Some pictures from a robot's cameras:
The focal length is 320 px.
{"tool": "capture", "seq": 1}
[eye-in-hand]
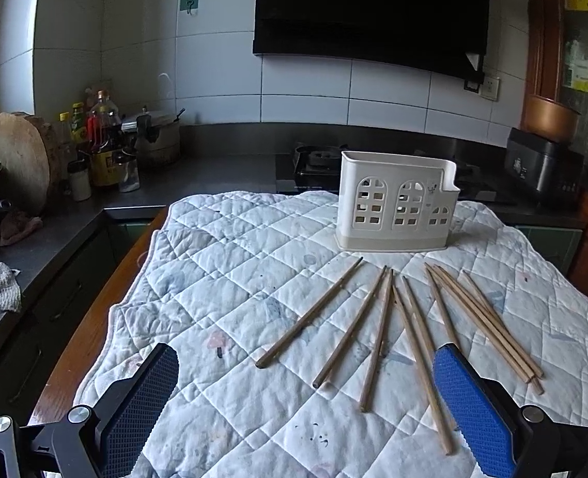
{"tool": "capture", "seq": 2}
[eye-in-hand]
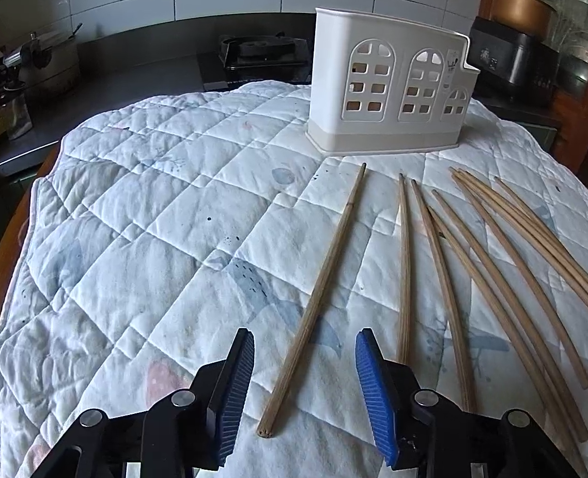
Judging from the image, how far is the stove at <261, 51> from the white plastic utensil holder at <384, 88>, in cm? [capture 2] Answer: 50.6
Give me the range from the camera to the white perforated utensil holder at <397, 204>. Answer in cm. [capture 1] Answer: 45.7
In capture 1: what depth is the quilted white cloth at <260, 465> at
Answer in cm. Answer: 19.3
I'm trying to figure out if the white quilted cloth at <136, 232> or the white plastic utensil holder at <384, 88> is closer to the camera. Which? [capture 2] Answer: white quilted cloth
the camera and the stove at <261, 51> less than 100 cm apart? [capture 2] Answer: yes
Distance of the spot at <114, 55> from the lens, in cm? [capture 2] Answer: 72.7
